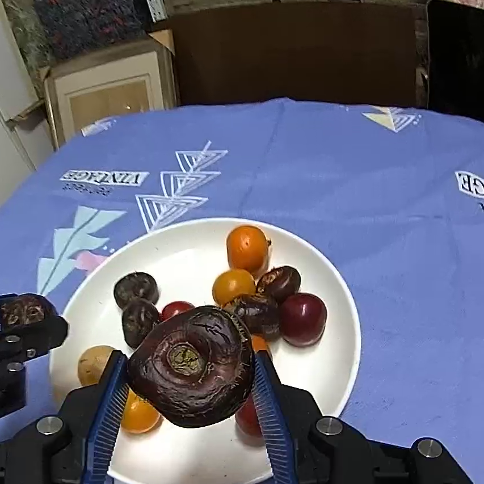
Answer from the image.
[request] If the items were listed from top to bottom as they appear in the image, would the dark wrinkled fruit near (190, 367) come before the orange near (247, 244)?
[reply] no
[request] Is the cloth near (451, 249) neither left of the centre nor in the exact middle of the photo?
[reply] yes
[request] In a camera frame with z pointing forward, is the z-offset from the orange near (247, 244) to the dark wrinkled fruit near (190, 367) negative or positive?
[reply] negative
